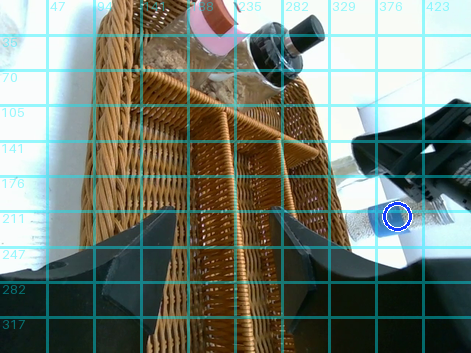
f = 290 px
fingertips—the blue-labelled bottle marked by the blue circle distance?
Around 16.2 inches.
